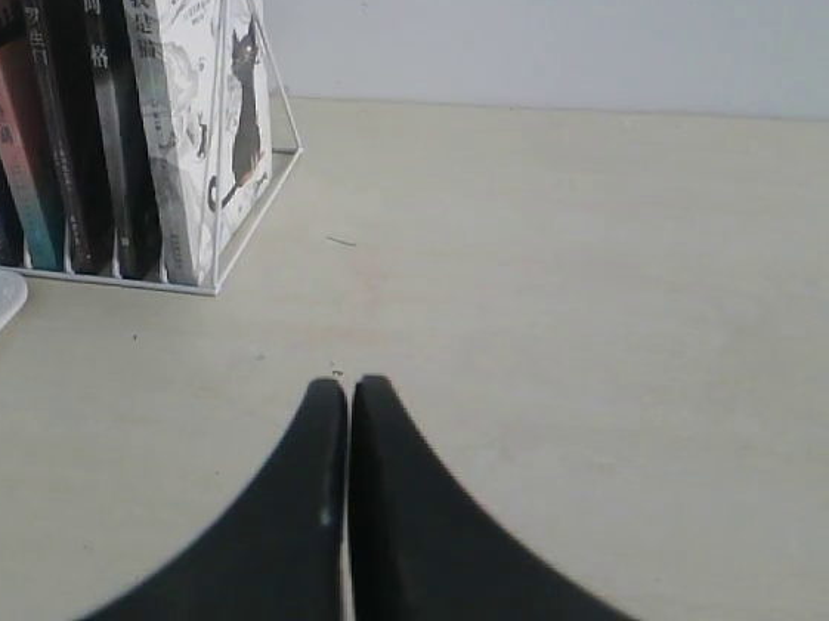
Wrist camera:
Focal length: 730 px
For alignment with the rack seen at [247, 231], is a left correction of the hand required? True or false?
True.
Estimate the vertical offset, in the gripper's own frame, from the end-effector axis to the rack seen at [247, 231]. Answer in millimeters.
down by 102
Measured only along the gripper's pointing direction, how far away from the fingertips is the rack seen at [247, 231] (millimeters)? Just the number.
375
